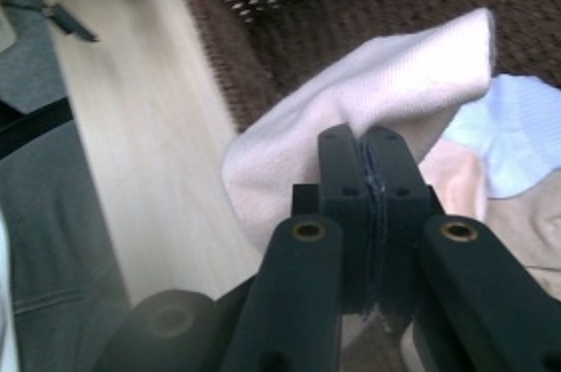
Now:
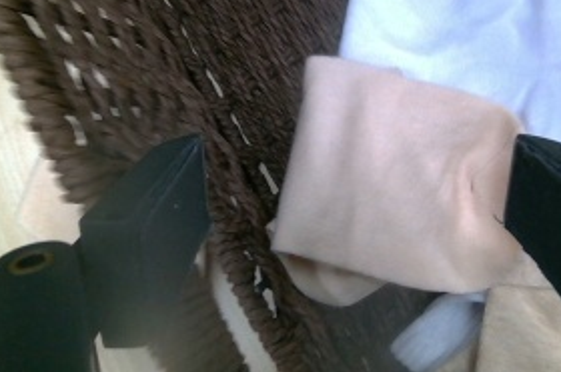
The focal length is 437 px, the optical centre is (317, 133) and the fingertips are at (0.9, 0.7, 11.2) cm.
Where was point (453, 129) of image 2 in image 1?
[442, 161]
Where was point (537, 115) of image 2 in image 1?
[495, 157]
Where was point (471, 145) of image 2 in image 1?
[454, 172]
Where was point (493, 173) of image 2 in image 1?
[467, 190]
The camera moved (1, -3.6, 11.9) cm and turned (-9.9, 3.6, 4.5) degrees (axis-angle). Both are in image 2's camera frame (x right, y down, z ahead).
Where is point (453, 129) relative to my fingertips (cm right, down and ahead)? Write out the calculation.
Match in image 1: (442, 161)
Lens distortion: small
Corrected for the turn = (442, 161) rotated by (9.9, -3.6, -4.5) degrees = (412, 77)
Disparity in y = 77 - 129 = -52 px
Pixels from centre = 77 - 133 = -56 px
Depth = (focal length * move down - pixels from centre * move ahead) / disparity = (437 * (-3.6) - (-56) * 11.9) / (-52) = (-1573.2 - (-666.4)) / (-52) = -906.8 / (-52) = 17.4 cm
Right of the camera = (x - centre x) * depth / focal length = (453 - 317) * 17.4 / 437 = 5.4 cm
Down from the camera = (y - centre y) * depth / focal length = (129 - 133) * 17.4 / 437 = -0.2 cm
From the fingertips = (right, down, depth) - fingertips = (5.4, -0.2, 17.4) - (0.9, 0.7, 11.2) = (4.5, -0.9, 6.2) cm
If I closed now, would that point be between the fingertips? no
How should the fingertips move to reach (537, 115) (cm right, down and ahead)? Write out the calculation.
Match in image 1: (495, 157)
Lens distortion: small
Corrected for the turn = (495, 157) rotated by (9.9, -3.6, -4.5) degrees = (463, 69)
Disparity in x = 463 - 537 = -74 px
Pixels from centre = 463 - 317 = 146 px
Depth = (focal length * move right - pixels from centre * move ahead) / disparity = (437 * 1 - 146 * 11.9) / (-74) = (437 - 1737.4) / (-74) = -1300.4 / (-74) = 17.6 cm
Right of the camera = (x - centre x) * depth / focal length = (537 - 317) * 17.6 / 437 = 8.9 cm
Down from the camera = (y - centre y) * depth / focal length = (115 - 133) * 17.6 / 437 = -0.7 cm
From the fingertips = (right, down, depth) - fingertips = (8.9, -0.7, 17.6) - (0.9, 0.7, 11.2) = (8.0, -1.4, 6.4) cm
If I closed now, would that point be between the fingertips? no
